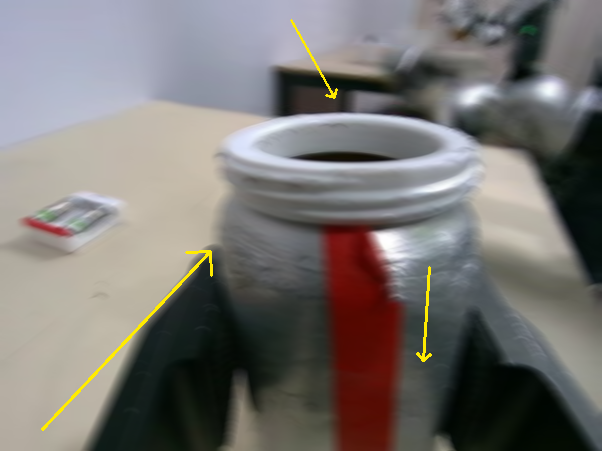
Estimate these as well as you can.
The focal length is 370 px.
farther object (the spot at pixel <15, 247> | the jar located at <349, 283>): the spot at pixel <15, 247>
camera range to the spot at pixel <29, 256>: 34.1cm
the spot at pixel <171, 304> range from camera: 6.8cm
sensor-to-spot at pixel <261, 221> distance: 5.9cm
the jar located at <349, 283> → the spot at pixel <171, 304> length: 3.4cm
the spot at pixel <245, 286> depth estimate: 6.1cm
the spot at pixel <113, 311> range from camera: 28.2cm
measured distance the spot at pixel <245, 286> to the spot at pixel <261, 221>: 1.1cm
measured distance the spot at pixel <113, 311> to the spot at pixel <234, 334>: 25.3cm
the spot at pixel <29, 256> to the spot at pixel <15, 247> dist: 2.3cm
